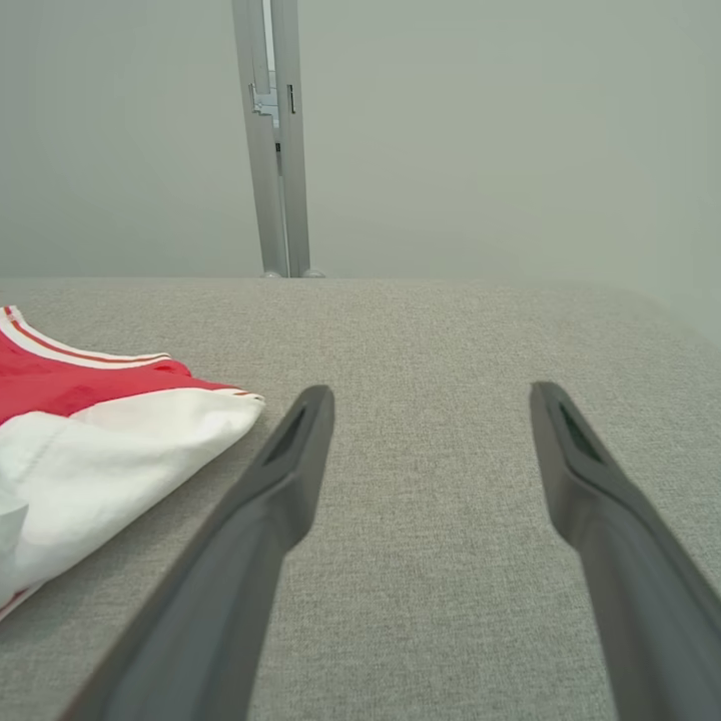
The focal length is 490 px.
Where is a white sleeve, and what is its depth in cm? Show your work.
Pixel: (64, 477)
Edge pixels: (31, 412), (119, 530)
Size in pixels = √((119 - 31)² + (530 - 412)²) = 147 px
Actual size ≈ 6.0 cm
Depth = focal length · actual size / size in pixels = 490 · 6.0 / 147 = 20.0 cm
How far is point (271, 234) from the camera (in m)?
0.75
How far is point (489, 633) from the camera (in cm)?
19.5
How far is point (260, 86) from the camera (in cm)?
64.2
